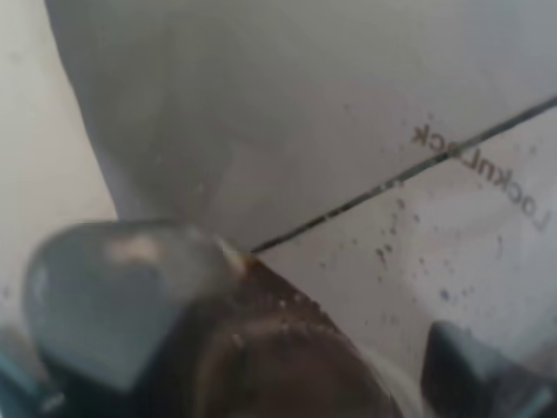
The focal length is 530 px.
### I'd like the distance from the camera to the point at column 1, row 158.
The point at column 1, row 158 sits about 8.9 in away.

